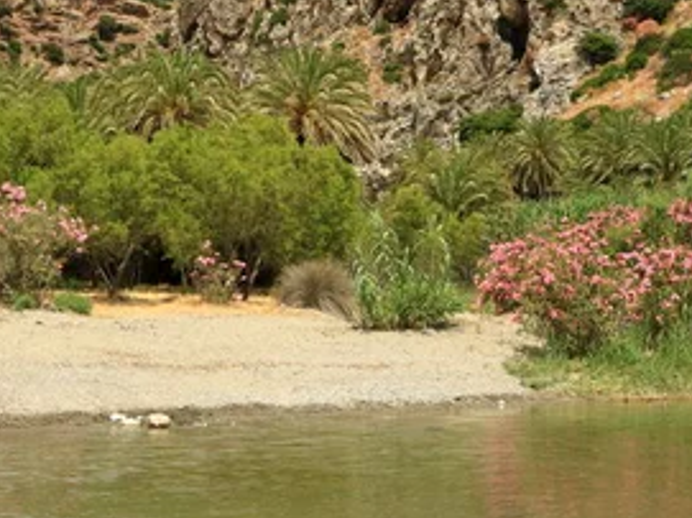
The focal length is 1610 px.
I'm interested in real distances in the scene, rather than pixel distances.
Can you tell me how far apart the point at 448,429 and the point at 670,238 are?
437 inches

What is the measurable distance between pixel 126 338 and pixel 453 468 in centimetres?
1535

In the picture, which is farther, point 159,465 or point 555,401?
point 555,401

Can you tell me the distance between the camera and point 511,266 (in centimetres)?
3290

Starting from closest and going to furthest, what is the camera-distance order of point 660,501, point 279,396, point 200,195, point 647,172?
point 660,501, point 279,396, point 200,195, point 647,172

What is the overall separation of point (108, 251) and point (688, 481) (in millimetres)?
29223

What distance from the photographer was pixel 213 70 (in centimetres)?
6472

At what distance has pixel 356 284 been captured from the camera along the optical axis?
40.2 meters

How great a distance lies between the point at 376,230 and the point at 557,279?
1161 cm

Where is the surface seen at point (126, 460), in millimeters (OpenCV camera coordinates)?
(-2868, 2633, 21079)

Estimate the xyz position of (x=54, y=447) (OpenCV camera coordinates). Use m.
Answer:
(-4.05, 2.63, 22.41)

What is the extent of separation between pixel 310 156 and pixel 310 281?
5.53 m

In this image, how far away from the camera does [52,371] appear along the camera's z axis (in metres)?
29.1

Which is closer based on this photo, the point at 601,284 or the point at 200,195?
the point at 601,284

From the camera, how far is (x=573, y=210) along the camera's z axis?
43714 mm

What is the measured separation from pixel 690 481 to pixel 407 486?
344 centimetres

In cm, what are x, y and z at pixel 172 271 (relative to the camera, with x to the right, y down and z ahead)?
(-560, 41, 5191)

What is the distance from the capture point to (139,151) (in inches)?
1843

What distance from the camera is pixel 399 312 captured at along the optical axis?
38965 millimetres

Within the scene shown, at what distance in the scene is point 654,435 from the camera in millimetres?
24178

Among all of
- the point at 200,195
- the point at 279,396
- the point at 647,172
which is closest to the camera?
the point at 279,396

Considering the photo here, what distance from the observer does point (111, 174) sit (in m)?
46.1

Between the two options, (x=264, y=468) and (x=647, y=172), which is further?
(x=647, y=172)
